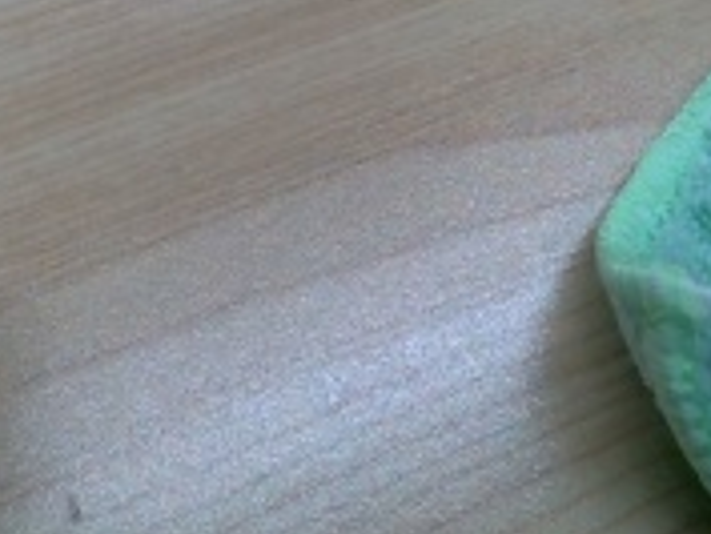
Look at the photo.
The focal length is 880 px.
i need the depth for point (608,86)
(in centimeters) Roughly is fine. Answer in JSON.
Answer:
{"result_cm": 12}
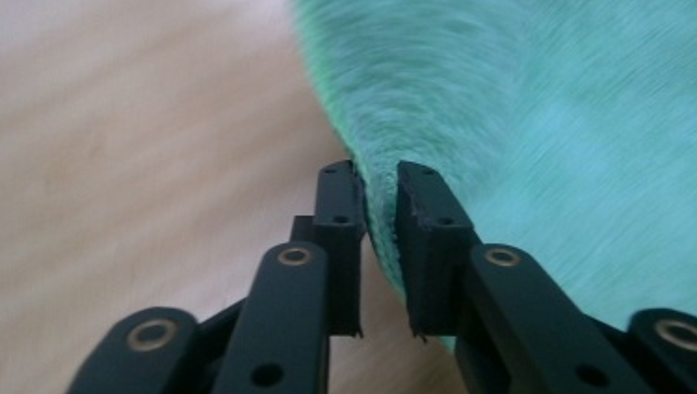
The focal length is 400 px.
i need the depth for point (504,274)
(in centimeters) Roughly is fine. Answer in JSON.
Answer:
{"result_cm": 7}
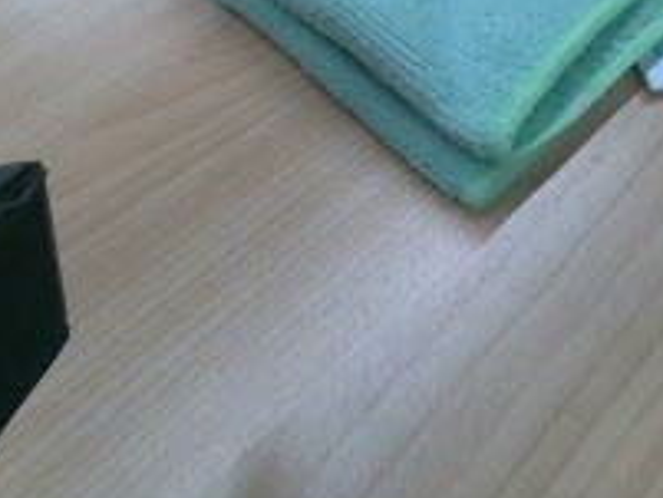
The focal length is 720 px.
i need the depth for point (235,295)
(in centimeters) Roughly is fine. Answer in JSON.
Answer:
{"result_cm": 17}
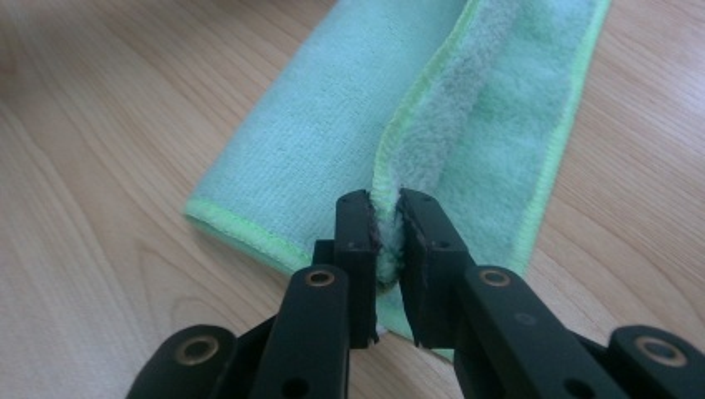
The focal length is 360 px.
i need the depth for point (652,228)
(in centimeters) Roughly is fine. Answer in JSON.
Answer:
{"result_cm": 14}
